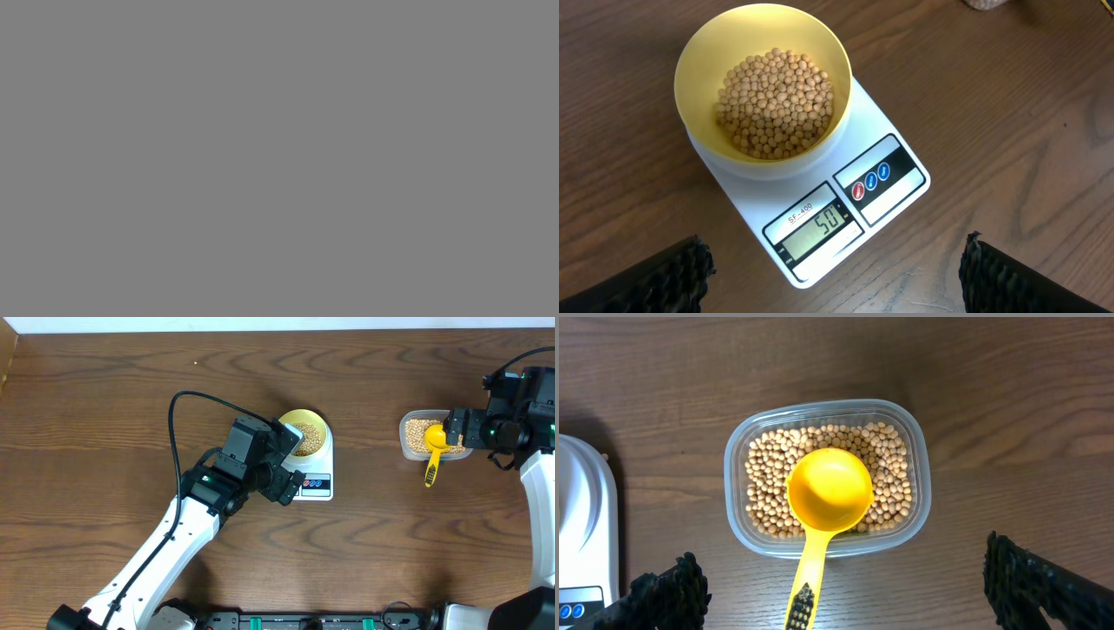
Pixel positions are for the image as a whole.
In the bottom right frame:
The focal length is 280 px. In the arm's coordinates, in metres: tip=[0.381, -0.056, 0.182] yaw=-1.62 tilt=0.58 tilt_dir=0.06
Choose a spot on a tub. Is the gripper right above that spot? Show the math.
Tub: at (914, 448)
Going straight down, the gripper lands at: (845, 541)
Error right in the picture ≈ 0.054 m
Error up in the picture ≈ 0.071 m
Picture right, in the arm's axes = (cos(yaw), sin(yaw)) = (cos(-1.62), sin(-1.62)) = (-0.049, -0.999)
Picture up, in the arm's axes = (-sin(yaw), cos(yaw)) = (0.999, -0.049)
Move = error right · picture right + error up · picture up = 0.054 · (-0.049, -0.999) + 0.071 · (0.999, -0.049) = (0.068, -0.057) m
Target = tip + move = (0.381, -0.056) + (0.068, -0.057) = (0.449, -0.113) m
Distance to move = √(0.068² + (-0.057)²) = 0.089 m
Lined up (within 0.02 m)? 0.089 ≥ 0.02, so no
